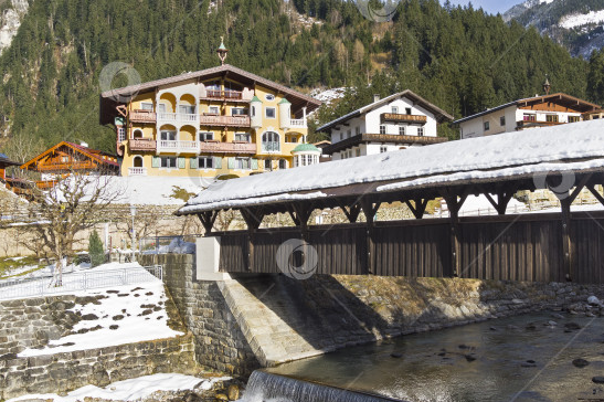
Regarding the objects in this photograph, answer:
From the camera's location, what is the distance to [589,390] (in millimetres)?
14316

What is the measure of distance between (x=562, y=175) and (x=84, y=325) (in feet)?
64.7

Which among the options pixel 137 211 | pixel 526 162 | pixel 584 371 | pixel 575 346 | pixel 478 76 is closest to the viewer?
pixel 526 162

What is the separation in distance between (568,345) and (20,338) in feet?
70.2

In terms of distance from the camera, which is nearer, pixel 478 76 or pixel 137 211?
pixel 137 211

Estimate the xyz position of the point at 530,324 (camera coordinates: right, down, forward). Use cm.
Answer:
(1122, 606, 2480)

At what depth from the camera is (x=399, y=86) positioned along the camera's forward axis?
75568mm

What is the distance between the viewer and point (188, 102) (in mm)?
51507

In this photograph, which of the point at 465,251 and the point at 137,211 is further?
the point at 137,211

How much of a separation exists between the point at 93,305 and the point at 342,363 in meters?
11.4

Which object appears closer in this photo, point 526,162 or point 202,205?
point 526,162

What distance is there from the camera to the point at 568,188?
11.1 meters

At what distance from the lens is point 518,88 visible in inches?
2985

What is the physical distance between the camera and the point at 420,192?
52.9 feet

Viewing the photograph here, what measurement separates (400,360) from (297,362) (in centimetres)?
391

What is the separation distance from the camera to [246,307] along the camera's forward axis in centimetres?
2151

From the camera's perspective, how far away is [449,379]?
1688cm

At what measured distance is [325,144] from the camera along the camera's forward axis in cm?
7026

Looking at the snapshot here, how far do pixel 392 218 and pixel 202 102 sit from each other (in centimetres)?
2300

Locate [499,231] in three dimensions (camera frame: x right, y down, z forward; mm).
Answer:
(5114, 788, 13106)

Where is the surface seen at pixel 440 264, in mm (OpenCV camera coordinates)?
(3934, 1807, 14611)

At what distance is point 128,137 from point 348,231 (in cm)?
3670

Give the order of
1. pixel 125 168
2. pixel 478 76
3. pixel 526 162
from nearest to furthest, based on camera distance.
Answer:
pixel 526 162, pixel 125 168, pixel 478 76
